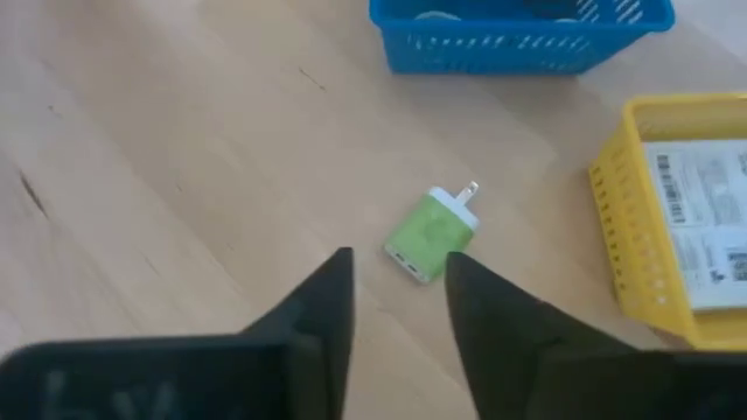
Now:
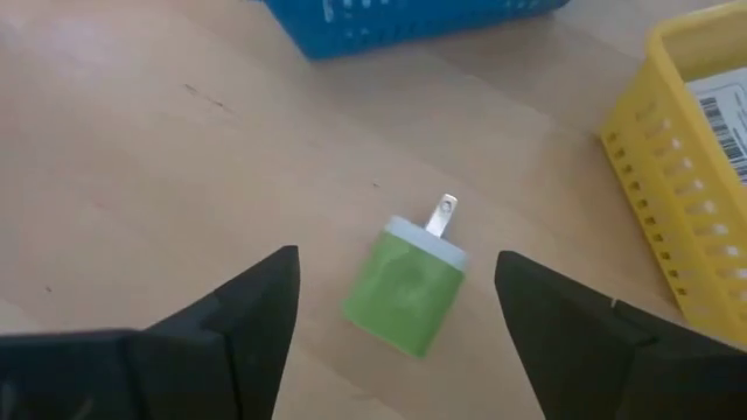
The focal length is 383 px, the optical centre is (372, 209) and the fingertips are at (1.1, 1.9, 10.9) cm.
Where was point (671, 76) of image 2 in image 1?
[633, 134]
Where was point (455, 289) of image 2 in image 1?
[467, 241]
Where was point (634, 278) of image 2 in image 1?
[591, 272]
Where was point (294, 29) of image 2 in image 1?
[390, 48]
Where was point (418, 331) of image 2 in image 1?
[435, 262]
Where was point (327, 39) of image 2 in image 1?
[410, 60]
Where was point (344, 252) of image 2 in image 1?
[391, 209]
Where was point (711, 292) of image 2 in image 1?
[639, 294]
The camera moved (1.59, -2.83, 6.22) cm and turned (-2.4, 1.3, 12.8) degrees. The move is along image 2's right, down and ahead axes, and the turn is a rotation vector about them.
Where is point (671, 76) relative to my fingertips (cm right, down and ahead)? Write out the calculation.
Same point in image 1: (633, 134)
Lens distortion: small
With the camera's turn undone = (633, 134) rotated by (2.4, -1.3, -12.8) degrees = (599, 63)
Parallax in x = 599 - 671 = -72 px
Pixels from centre = 599 - 372 = 227 px
Depth = (focal length × move right - pixels from centre × move ahead) / parallax = (383 × 1.59 - 227 × 6.22) / (-72) = (608.97 - 1411.94) / (-72) = -802.97 / (-72) = 11.2 cm
Right of the camera = (x - centre x) × depth / focal length = (671 - 372) × 11.2 / 383 = 8.7 cm
Down from the camera = (y - centre y) × depth / focal length = (76 - 209) × 11.2 / 383 = -3.9 cm
From the fingertips = (right, down, depth) - fingertips = (8.7, -3.9, 11.2) - (1.1, 1.9, 10.9) = (7.6, -5.8, 0.3) cm
Between the fingers? no
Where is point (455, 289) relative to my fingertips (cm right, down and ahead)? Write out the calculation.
Same point in image 1: (467, 241)
Lens distortion: small
With the camera's turn undone = (467, 241) rotated by (2.4, -1.3, -12.8) degrees = (461, 204)
Parallax in y = 204 - 289 = -85 px
Pixels from centre = 204 - 209 = -5 px
Depth = (focal length × move down - pixels from centre × move ahead) / parallax = (383 × (-2.83) - (-5) × 6.22) / (-85) = (-1083.89 - (-31.1)) / (-85) = -1052.79 / (-85) = 12.4 cm
Right of the camera = (x - centre x) × depth / focal length = (455 - 372) × 12.4 / 383 = 2.7 cm
Down from the camera = (y - centre y) × depth / focal length = (289 - 209) × 12.4 / 383 = 2.6 cm
From the fingertips = (right, down, depth) - fingertips = (2.7, 2.6, 12.4) - (1.1, 1.9, 10.9) = (1.6, 0.7, 1.5) cm
Between the fingers? maybe
